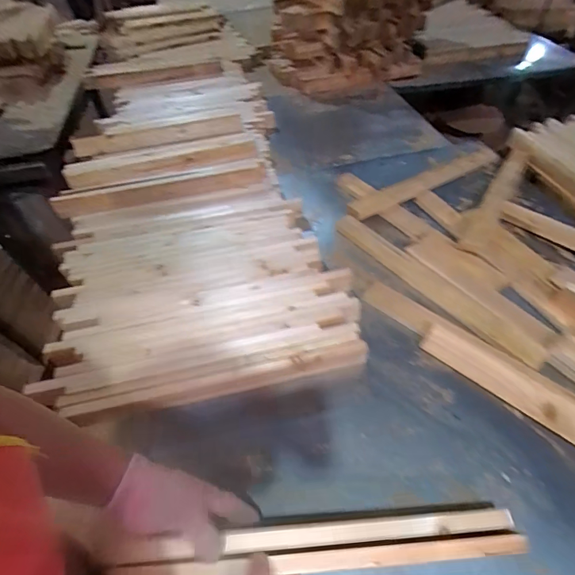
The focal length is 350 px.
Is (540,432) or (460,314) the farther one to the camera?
(460,314)

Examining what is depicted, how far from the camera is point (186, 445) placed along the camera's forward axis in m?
0.544

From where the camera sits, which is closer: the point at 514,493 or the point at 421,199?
the point at 514,493

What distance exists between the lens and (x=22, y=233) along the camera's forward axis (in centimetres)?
147.5

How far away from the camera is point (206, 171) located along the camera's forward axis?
923 mm

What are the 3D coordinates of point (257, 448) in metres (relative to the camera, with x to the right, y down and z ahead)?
(-0.046, 0.249, 0.548)

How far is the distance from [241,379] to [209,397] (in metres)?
0.068

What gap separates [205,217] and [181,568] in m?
0.672

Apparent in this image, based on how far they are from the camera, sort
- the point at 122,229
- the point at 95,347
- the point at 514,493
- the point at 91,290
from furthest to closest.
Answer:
the point at 122,229 > the point at 91,290 > the point at 95,347 > the point at 514,493

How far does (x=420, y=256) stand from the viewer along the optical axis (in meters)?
0.783

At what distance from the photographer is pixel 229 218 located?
2.800ft

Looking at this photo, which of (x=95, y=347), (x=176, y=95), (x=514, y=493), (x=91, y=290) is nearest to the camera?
(x=514, y=493)

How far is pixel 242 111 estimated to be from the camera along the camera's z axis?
1.271m

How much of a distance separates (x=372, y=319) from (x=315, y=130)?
80.9 centimetres

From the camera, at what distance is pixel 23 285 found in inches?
50.29

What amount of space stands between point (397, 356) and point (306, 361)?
172mm

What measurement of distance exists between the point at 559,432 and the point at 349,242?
51.1cm

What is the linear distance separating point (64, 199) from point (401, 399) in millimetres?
866

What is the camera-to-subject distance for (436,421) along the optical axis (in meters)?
0.566

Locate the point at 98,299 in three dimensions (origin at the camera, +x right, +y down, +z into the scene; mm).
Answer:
(-381, 25, 715)

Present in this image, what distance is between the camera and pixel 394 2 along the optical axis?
47.67 inches

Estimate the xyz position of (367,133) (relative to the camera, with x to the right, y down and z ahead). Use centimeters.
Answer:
(27.2, -52.3, 119.9)

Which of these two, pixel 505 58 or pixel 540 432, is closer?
pixel 540 432
